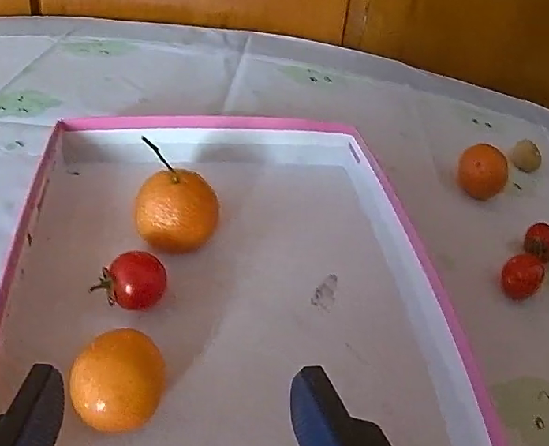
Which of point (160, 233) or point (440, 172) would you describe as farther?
point (440, 172)

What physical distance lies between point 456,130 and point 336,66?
0.130 metres

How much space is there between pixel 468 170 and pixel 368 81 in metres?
0.156

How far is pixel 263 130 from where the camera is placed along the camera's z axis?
29.2cm

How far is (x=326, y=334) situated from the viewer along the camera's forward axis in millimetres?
212

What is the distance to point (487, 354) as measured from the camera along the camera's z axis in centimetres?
22.7

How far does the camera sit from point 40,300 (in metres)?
0.197

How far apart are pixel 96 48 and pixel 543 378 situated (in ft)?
1.438

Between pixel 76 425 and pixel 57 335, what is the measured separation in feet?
0.145

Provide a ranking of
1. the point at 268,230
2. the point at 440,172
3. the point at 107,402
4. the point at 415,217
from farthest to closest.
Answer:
the point at 440,172
the point at 415,217
the point at 268,230
the point at 107,402

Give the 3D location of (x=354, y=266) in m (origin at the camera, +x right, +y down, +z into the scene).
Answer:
(0.042, 0.022, 0.247)

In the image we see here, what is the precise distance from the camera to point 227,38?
465 mm

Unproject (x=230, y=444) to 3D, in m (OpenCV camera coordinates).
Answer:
(-0.014, 0.082, 0.166)

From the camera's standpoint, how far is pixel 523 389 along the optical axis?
21.4 cm

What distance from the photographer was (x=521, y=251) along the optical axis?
11.76 inches

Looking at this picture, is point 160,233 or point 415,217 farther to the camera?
point 415,217

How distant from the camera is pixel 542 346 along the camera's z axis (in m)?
0.239

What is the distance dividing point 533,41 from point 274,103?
1.161ft

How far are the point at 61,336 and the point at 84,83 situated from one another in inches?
9.54

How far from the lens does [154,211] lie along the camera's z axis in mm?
215

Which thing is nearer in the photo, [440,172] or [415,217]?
[415,217]

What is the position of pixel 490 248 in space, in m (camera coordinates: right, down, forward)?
(0.141, 0.015, 0.293)

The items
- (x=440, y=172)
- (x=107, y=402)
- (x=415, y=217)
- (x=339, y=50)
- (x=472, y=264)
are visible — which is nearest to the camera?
(x=107, y=402)
